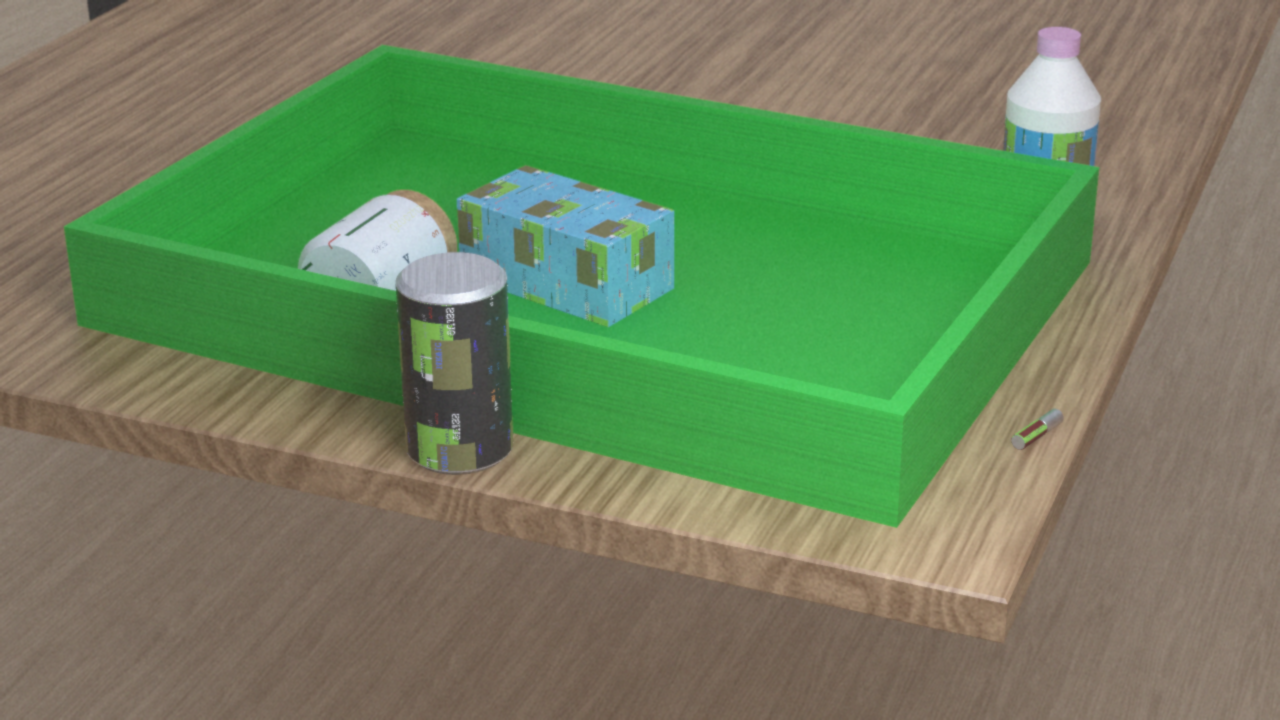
Guess how far the battery located at (1037, 429) is from the lens. -> It's 1.35 meters away.
Does the can located at (455, 362) appear deeper in the image than the surface at (1037, 642)? -> no
How long would a straight line from the battery located at (1037, 429) to the surface at (631, 416) be? -> About 0.25 meters apart.
How far away from the viewer does the surface at (901, 156) sit? -> 1.60 meters from the camera.
Is the box located at (571, 243) less than 0.9 meters out from the lens? -> no
Looking from the camera, how much further away is the surface at (671, 157) than the surface at (631, 416)? -> 0.37 meters more distance.
The surface at (616, 294) is how far from the camera? -> Around 1.49 meters.
Distance, the can located at (455, 362) to the box located at (571, 243)? -> Around 0.22 meters, point to point.
